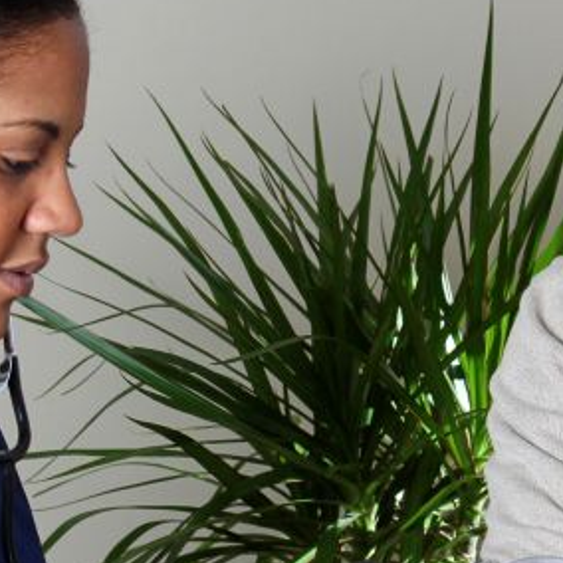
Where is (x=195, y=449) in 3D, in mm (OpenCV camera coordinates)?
(-114, 222, 2386)

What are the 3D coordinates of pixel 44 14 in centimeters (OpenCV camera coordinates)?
(-17, -19, 129)

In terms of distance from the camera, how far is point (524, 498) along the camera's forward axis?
1.60 meters

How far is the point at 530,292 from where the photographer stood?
5.58ft

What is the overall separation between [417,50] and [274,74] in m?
0.31

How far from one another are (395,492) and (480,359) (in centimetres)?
21

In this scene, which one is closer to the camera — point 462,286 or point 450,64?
point 462,286

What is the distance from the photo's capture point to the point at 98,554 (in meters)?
3.02

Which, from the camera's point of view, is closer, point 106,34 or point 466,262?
point 466,262

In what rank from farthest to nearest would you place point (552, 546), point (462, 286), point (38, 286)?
point (38, 286) → point (462, 286) → point (552, 546)

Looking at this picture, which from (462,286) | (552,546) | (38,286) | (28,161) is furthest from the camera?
(38,286)

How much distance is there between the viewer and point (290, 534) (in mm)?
2391

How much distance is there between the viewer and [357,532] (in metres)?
2.36

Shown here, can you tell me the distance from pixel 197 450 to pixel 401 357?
30 centimetres

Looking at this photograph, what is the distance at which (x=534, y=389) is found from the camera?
1.64 m

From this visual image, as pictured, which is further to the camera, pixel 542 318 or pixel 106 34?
pixel 106 34

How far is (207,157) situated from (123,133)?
5.8 inches

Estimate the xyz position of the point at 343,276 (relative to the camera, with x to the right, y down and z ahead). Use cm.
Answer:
(8, -1, 234)

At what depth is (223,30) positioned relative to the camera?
3.08m

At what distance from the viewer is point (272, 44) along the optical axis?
3.13 metres

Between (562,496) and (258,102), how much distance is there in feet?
5.36

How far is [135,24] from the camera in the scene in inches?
118

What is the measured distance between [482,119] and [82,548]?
108 cm
